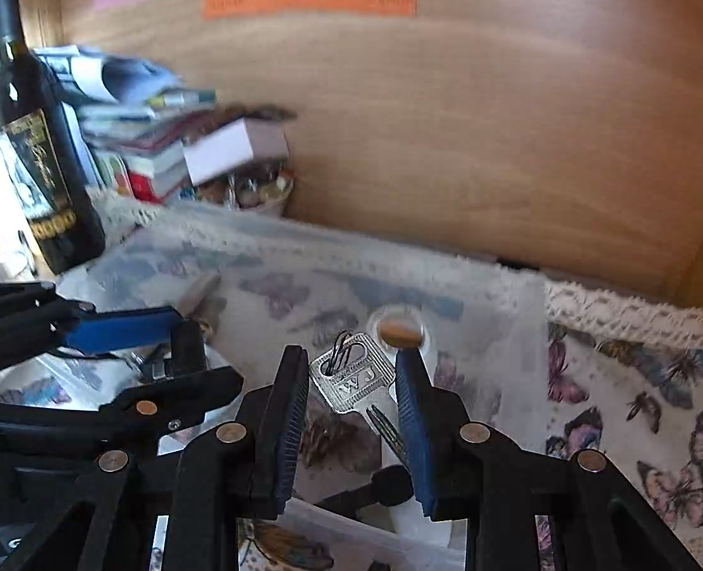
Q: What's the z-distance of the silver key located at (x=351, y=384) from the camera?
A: 121 millimeters
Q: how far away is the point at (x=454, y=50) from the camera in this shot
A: 259 millimeters
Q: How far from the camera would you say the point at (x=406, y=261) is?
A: 306 millimeters
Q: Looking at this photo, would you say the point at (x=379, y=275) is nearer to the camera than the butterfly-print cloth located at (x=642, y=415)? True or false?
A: false
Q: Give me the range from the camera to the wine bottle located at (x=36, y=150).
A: 232 millimeters
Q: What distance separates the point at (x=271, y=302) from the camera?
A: 286 millimeters
